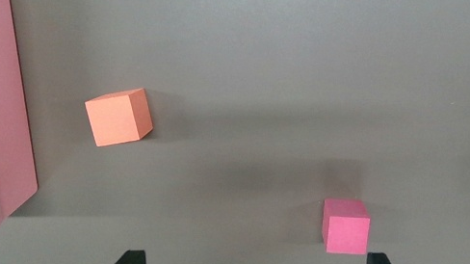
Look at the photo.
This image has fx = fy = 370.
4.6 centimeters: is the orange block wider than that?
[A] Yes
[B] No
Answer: [A]
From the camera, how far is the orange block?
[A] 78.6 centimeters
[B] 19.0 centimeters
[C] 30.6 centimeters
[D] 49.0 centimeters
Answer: [D]
